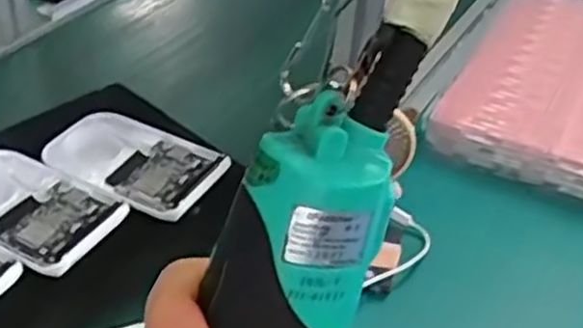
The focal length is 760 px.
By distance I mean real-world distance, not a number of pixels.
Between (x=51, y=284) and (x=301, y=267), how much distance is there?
396 mm

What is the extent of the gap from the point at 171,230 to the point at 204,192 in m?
0.044

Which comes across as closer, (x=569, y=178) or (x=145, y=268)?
(x=145, y=268)

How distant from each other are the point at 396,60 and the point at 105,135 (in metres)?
0.534

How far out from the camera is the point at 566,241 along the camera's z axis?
2.273 feet

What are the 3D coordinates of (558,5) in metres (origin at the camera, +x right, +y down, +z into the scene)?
(0.304, -0.181, 0.877)

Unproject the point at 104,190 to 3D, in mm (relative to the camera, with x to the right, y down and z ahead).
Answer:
(-159, 22, 637)

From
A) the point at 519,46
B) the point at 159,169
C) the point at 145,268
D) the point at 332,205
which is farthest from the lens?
the point at 519,46

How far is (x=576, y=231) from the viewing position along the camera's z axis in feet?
2.266

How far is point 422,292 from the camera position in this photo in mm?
734

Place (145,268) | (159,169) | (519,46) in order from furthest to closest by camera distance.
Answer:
(519,46), (159,169), (145,268)

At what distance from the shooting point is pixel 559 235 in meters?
0.692

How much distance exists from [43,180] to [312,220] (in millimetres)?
494

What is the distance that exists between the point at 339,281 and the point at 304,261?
0.041 ft

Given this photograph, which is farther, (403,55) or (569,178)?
(569,178)

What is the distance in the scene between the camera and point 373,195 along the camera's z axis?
0.668ft

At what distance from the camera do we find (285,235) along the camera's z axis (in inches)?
7.97

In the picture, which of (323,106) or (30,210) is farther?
(30,210)

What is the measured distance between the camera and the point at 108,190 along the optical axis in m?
0.636

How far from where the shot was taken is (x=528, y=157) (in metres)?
0.694

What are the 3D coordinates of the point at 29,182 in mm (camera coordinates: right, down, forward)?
(-225, 16, 642)

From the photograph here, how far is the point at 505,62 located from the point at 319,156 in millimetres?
639

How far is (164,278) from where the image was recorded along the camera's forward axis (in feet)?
0.728
